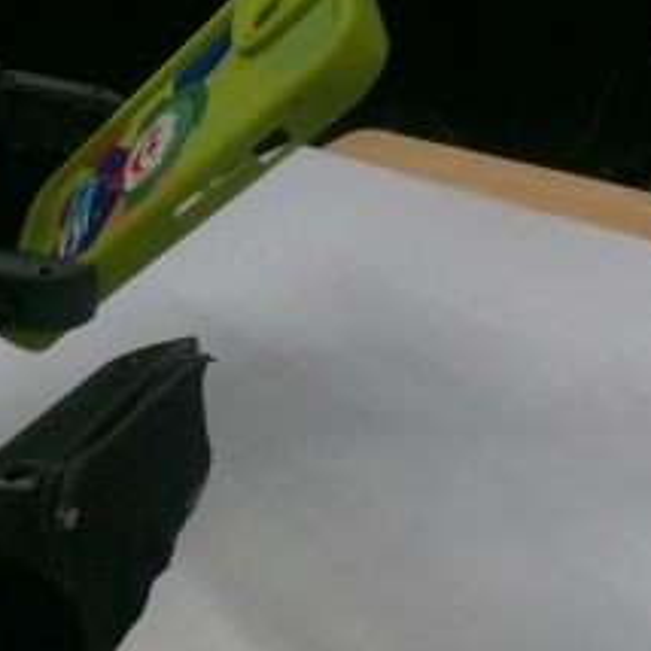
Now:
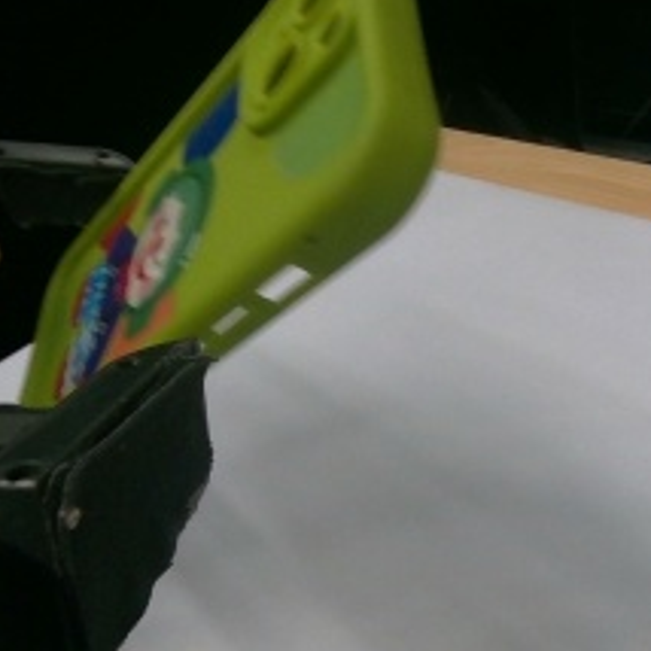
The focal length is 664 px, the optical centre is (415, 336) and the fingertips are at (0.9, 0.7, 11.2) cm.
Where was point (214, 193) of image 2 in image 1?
[208, 100]
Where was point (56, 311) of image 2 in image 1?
[41, 219]
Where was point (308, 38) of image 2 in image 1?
out of view
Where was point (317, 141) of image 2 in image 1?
[293, 43]
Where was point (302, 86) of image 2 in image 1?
[284, 19]
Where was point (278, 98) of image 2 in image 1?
[264, 29]
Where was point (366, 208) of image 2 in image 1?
[340, 78]
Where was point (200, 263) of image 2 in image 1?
[197, 142]
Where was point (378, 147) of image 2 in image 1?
[349, 39]
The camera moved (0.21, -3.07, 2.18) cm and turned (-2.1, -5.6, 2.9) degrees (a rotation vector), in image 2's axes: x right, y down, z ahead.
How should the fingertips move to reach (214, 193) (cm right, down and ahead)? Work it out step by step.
In image 1: (208, 100)
Lens distortion: small
Without the rotation = (208, 100) rotated by (2.1, 5.6, -2.9) degrees = (263, 88)
Disparity in y = 88 − 193 = -105 px
Pixels from centre = 88 − 336 = -248 px
Depth = (focal length × move down − pixels from centre × move ahead) / disparity = (664 × (-3.07) − (-248) × 2.18) / (-105) = (-2038.48 − (-540.64)) / (-105) = -1497.84 / (-105) = 14.3 cm
Right of the camera = (x − centre x) × depth / focal length = (214 − 415) × 14.3 / 664 = -4.3 cm
Down from the camera = (y − centre y) × depth / focal length = (193 − 336) × 14.3 / 664 = -3.1 cm
Offset = (right, down, depth) − fingertips = (-4.3, -3.1, 14.3) − (0.9, 0.7, 11.2) = (-5.2, -3.8, 3.1) cm
Between the fingers? no
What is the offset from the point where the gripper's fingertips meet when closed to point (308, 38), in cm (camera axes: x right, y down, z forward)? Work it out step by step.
In image 1: out of view, so can't triangulate
Depth by eye ≈ 12.8 cm
Right of the camera = (x − centre x) × depth / focal length = (308 − 415) × 12.8 / 664 = -2.1 cm
Down from the camera = (y − centre y) × depth / focal length = (38 − 336) × 12.8 / 664 = -5.7 cm
Offset = (right, down, depth) − fingertips = (-2.1, -5.7, 12.8) − (0.9, 0.7, 11.2) = (-3.0, -6.4, 1.6) cm
Between the fingers? no
